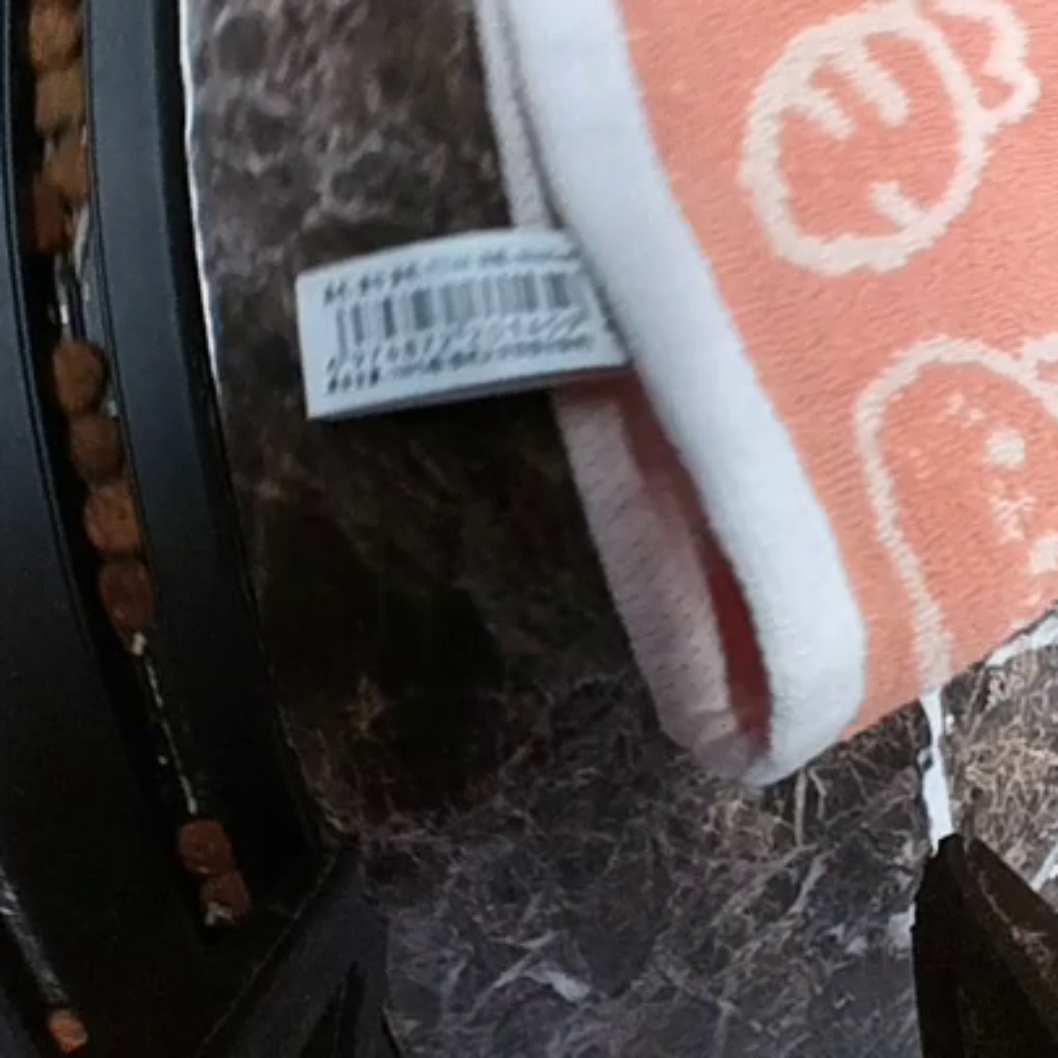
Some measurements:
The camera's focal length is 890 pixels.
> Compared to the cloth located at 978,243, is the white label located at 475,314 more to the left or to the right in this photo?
left
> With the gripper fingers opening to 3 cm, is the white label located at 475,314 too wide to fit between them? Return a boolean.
false
